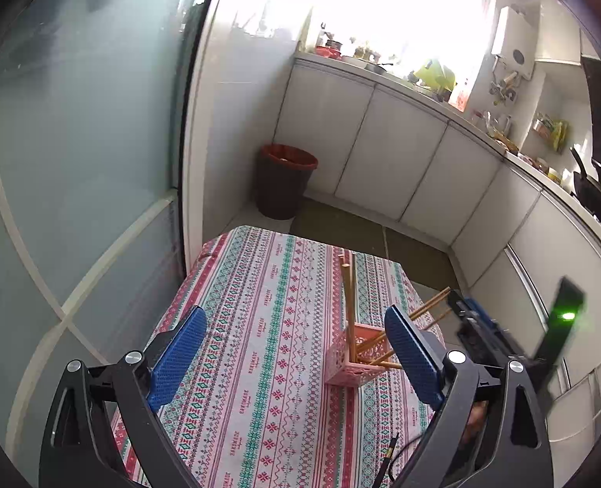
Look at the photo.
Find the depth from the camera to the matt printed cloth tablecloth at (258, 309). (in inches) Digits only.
17.3
